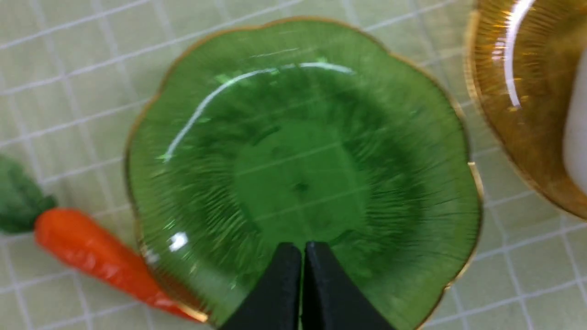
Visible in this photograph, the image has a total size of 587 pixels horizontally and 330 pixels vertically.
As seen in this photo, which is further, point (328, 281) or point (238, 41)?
point (238, 41)

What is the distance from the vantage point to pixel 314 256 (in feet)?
0.340

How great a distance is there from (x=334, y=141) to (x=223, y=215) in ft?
0.338

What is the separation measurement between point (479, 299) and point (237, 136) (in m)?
0.228

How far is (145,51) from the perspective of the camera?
338 mm

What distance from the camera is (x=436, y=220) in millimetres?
313

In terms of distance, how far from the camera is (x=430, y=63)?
330 mm

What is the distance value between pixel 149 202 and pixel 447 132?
0.738 feet

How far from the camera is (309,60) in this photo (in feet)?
0.999

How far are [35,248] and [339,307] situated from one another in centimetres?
33.7

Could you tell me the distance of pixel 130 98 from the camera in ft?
1.108

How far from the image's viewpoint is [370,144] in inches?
12.55

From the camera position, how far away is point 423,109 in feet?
1.040

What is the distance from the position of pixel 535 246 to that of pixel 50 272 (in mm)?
385

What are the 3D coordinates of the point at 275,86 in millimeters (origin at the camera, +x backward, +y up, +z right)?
(-311, 63, -15)

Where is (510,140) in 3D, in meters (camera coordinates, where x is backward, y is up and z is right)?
(-0.304, 0.022, 0.157)

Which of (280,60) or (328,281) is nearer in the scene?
(328,281)

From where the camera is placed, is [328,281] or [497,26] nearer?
[328,281]

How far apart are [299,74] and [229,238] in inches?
5.33

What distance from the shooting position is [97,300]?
0.332 m

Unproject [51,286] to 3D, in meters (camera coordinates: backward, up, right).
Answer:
(-0.334, -0.093, -0.196)
